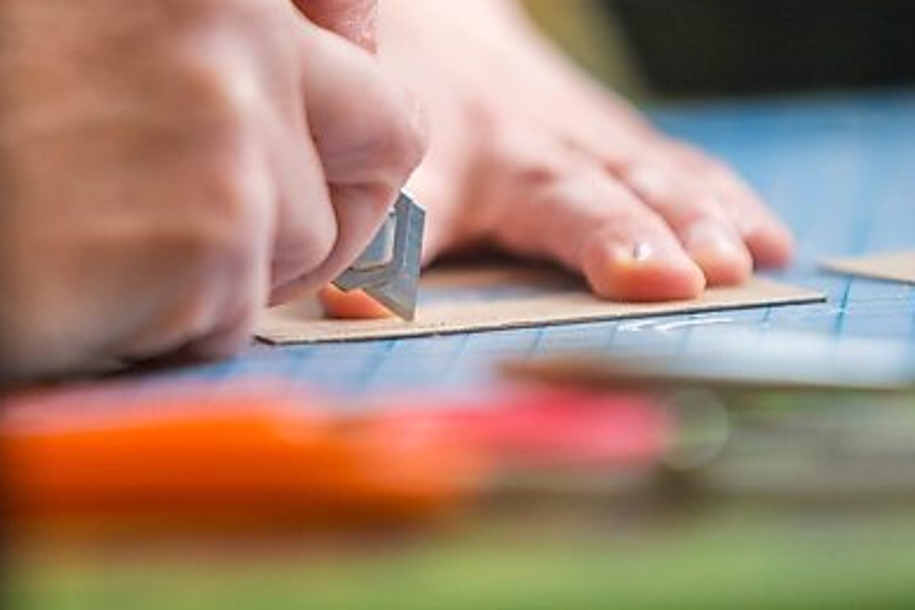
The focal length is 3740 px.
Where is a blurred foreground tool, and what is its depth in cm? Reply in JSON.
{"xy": [282, 453], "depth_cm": 51.1}
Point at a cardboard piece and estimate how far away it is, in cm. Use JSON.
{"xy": [505, 306], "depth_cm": 63.2}
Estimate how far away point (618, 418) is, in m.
0.52
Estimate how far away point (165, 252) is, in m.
0.55
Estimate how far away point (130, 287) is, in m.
0.55
